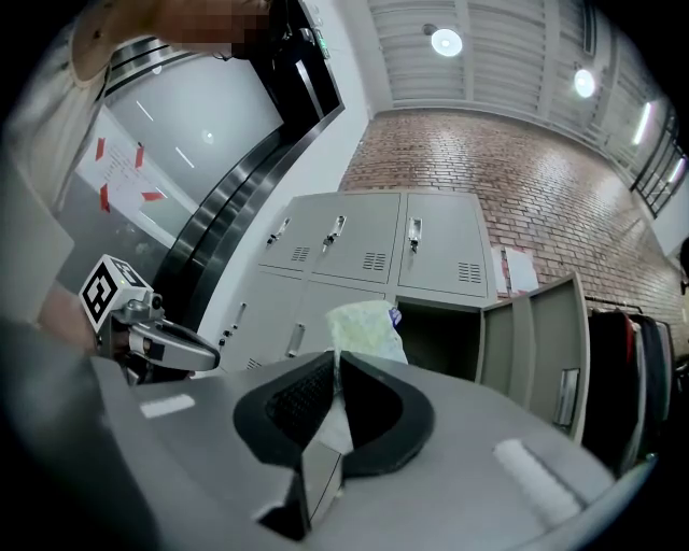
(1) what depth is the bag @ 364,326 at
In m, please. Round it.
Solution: 0.12
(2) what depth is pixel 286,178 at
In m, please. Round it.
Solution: 0.82
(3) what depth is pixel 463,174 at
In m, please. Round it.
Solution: 1.12
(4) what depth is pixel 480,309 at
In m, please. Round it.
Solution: 0.37
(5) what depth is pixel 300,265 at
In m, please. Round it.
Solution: 0.59
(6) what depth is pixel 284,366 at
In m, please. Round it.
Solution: 0.08
